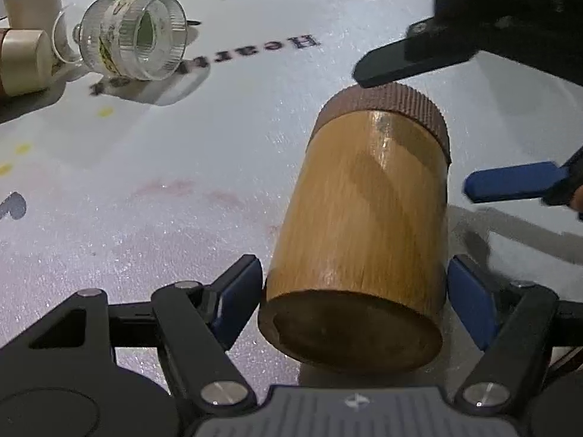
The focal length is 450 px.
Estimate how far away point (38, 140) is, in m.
0.284
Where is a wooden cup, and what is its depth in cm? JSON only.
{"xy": [354, 292], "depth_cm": 11.9}
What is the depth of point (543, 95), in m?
0.365
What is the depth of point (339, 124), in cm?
17.4
